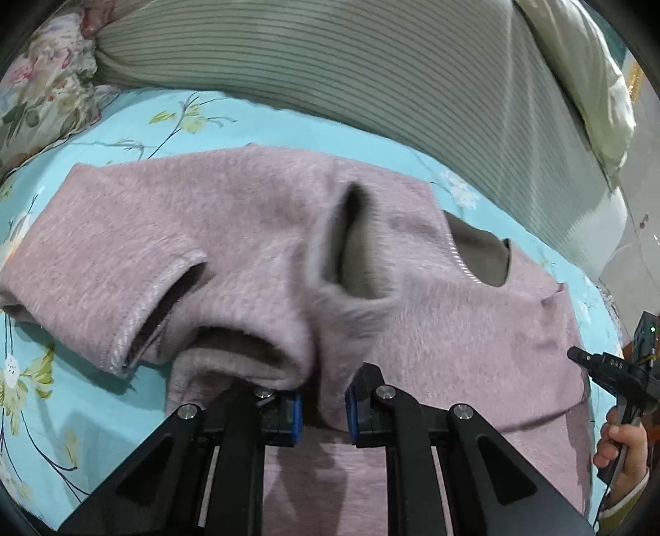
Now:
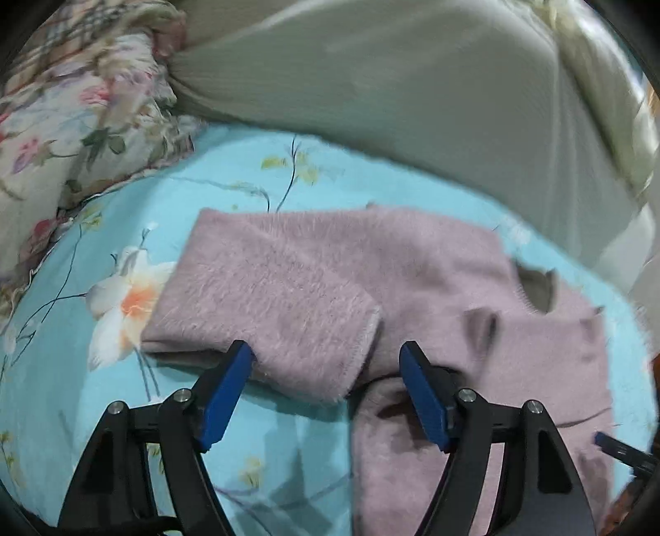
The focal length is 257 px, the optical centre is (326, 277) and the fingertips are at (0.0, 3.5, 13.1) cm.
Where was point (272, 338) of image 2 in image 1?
[55, 282]
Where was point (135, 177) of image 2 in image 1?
[47, 148]
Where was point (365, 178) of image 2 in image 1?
[260, 125]
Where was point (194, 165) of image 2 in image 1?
[94, 129]
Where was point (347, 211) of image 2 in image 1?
[215, 151]
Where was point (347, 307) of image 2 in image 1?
[142, 248]
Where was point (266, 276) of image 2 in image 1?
[89, 219]
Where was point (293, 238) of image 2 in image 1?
[147, 186]
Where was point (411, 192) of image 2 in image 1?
[316, 139]
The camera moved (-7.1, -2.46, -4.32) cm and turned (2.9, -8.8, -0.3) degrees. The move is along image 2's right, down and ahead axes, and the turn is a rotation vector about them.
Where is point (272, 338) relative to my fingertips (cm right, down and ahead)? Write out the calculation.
Match in image 1: (55, 282)
Lens distortion: too large to triangulate
Depth ≈ 12.4 cm
Right of the camera ≈ -2.7 cm
Down from the camera ≈ 3.1 cm
From the fingertips = (right, down, depth) − fingertips = (-2.7, 3.1, 12.4) − (0.0, 3.5, 13.1) = (-2.7, -0.4, -0.7) cm
Between the fingers? maybe
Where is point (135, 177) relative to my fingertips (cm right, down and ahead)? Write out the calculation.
Match in image 1: (47, 148)
Lens distortion: too large to triangulate
Depth ≈ 20.4 cm
Right of the camera ≈ -20.5 cm
Down from the camera ≈ -10.8 cm
From the fingertips = (right, down, depth) − fingertips = (-20.5, -10.8, 20.4) − (0.0, 3.5, 13.1) = (-20.5, -14.3, 7.3) cm
Between the fingers? no
